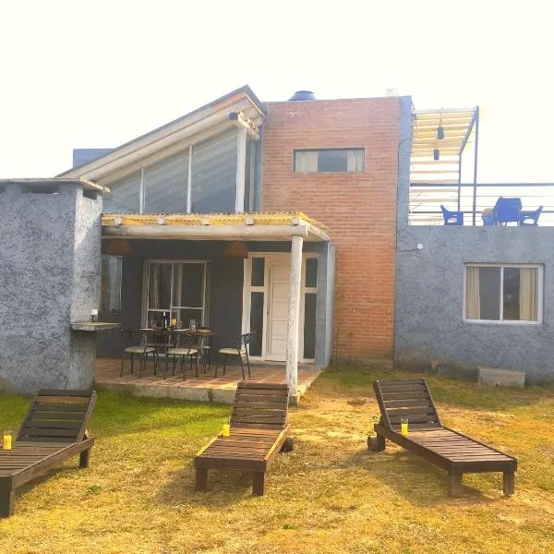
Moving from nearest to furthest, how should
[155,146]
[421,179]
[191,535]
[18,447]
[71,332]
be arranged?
[191,535] < [18,447] < [71,332] < [155,146] < [421,179]

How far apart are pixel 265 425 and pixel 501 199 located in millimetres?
8792

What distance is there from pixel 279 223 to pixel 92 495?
5252mm

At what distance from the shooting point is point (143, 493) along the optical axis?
5293 millimetres

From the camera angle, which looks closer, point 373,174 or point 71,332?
point 71,332

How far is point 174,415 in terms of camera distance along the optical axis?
837cm

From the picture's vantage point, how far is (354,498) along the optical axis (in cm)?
517

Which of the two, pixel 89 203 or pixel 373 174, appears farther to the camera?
pixel 373 174

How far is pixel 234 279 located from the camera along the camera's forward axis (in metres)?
12.6

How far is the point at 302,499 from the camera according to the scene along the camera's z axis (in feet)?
16.8

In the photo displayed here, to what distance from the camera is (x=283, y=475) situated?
5.80 metres

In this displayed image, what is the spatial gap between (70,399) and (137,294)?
659cm

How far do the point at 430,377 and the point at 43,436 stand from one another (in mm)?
8599

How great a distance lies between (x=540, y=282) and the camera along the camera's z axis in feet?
40.8

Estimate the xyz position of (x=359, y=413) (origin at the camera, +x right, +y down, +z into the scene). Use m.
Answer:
(1.32, 2.17, 8.88)

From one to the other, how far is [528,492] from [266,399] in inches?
119

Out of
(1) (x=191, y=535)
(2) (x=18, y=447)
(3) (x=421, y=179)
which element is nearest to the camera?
(1) (x=191, y=535)

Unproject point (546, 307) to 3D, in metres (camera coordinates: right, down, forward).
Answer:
(5.93, 0.66, 12.26)

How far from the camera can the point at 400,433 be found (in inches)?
249

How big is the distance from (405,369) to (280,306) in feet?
10.7

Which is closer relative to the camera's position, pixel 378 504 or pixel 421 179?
pixel 378 504

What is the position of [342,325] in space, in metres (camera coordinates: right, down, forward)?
(1.54, 1.15, 13.18)

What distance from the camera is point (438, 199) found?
14.6 metres
